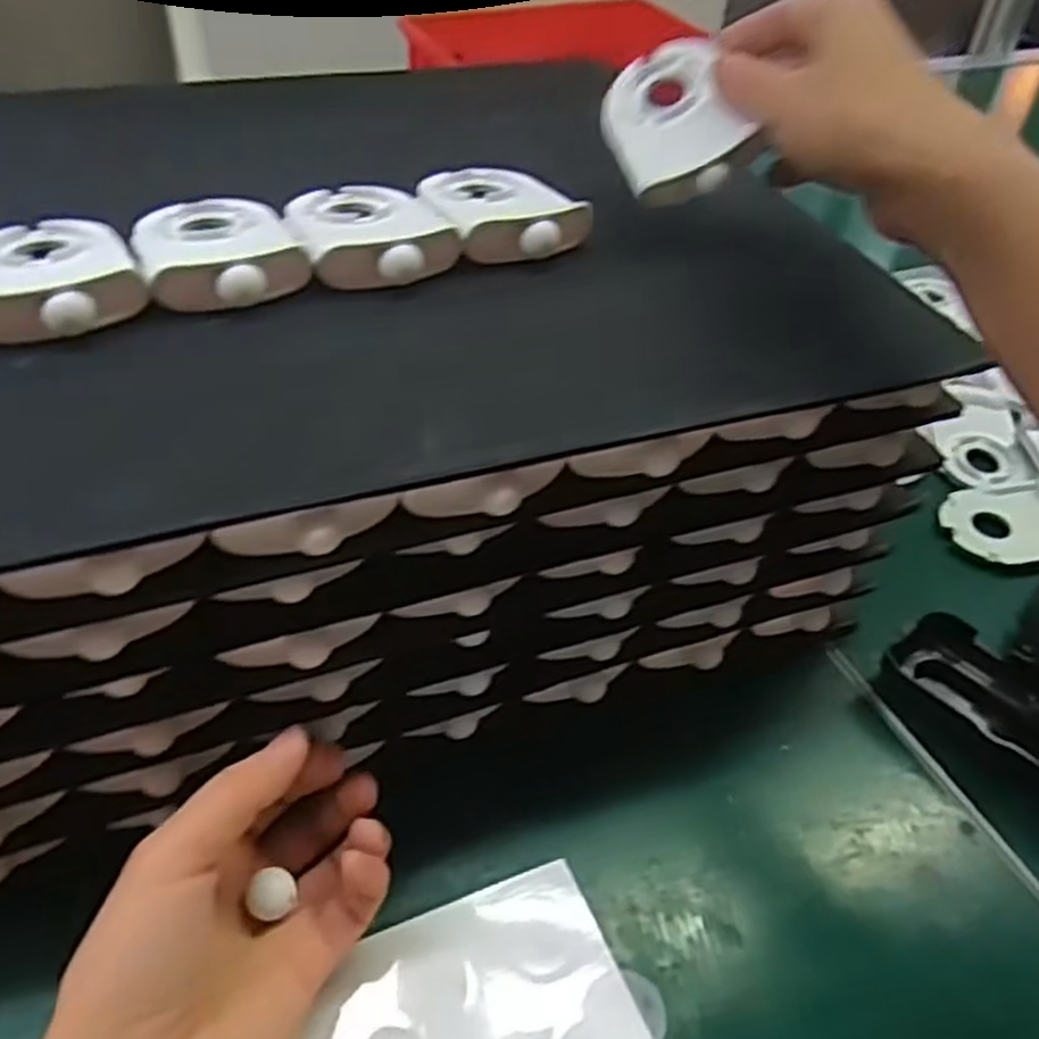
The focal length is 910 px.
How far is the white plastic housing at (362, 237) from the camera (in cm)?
37.4
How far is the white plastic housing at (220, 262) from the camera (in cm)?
35.6
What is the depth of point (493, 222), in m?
0.39
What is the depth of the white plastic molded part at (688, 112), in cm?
39.7
